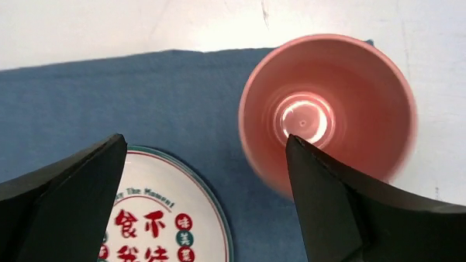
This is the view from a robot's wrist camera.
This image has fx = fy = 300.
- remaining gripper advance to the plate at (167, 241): 0.7 centimetres.
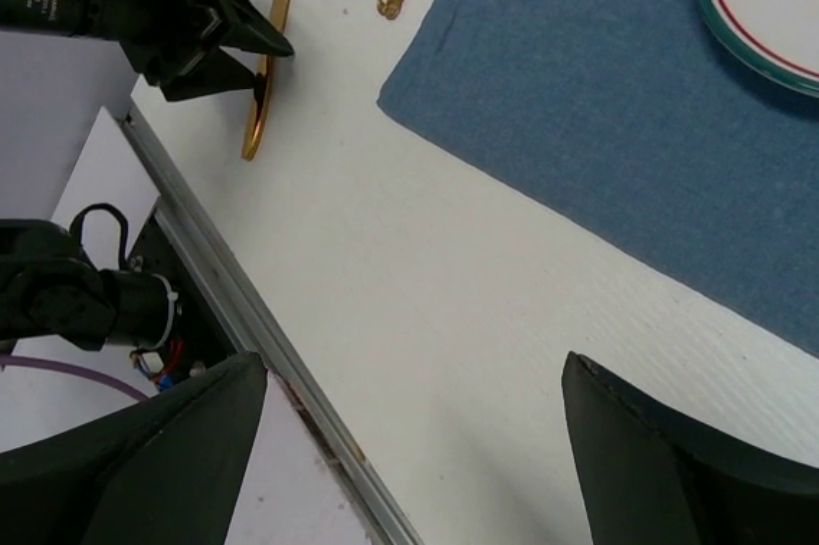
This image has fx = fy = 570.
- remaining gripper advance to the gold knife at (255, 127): 32.7 centimetres.
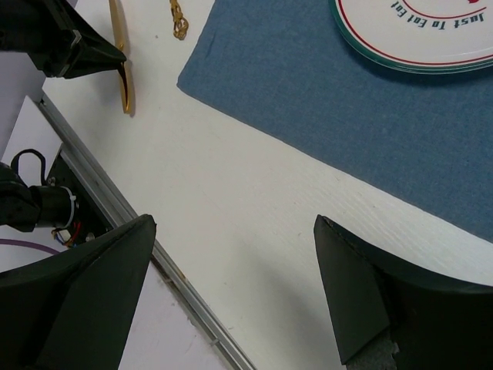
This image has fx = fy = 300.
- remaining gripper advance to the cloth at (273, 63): 22.0 centimetres.
